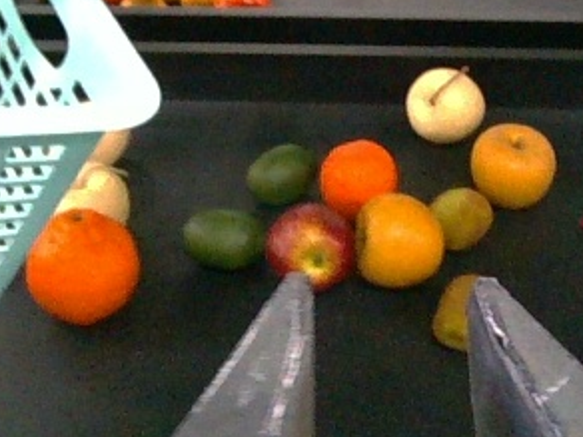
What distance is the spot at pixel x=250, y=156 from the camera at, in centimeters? In this image, the depth of the spot at pixel x=250, y=156 is roughly 95 centimeters.
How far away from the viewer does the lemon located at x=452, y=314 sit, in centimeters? The depth of the lemon located at x=452, y=314 is 68 centimeters.
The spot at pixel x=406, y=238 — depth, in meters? Looking through the camera, the spot at pixel x=406, y=238 is about 0.72 meters away.
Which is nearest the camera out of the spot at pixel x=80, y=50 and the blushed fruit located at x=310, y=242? Between the spot at pixel x=80, y=50 and the blushed fruit located at x=310, y=242, the lens is nearest to the spot at pixel x=80, y=50.
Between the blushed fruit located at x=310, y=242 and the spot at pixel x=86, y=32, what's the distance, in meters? The distance of the blushed fruit located at x=310, y=242 from the spot at pixel x=86, y=32 is about 0.35 meters.
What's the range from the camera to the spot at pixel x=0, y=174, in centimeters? Looking through the camera, the spot at pixel x=0, y=174 is about 39 centimeters away.
